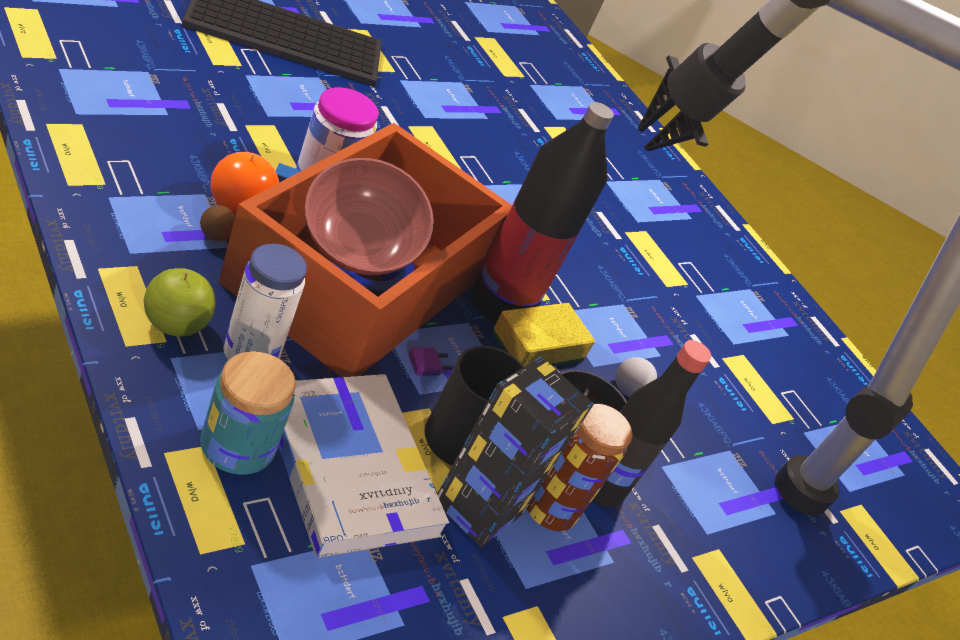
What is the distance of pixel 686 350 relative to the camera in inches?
41.30

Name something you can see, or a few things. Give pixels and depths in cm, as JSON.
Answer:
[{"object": "ball", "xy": [217, 222], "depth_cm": 123.3}, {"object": "keyboard", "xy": [288, 36], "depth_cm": 162.1}]

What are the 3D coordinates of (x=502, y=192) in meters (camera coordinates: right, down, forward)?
(0.034, -0.190, 1.556)

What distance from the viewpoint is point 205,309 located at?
1.107 meters

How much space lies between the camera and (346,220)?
3.980 feet

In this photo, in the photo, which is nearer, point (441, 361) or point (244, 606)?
point (244, 606)

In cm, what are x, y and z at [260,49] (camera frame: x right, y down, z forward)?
(-33.5, -41.2, 159.1)

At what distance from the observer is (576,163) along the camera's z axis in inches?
46.64

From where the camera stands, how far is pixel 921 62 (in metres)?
3.369

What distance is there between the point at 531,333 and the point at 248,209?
14.77 inches

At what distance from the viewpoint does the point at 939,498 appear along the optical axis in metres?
1.408

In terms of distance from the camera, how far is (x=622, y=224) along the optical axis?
63.43 inches

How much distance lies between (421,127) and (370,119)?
0.280 metres

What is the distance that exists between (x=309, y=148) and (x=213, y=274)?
0.234 meters

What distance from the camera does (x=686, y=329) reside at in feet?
4.843

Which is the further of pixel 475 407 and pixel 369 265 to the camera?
pixel 369 265

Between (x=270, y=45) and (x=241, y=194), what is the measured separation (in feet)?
1.405

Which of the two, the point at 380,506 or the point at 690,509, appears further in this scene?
the point at 690,509
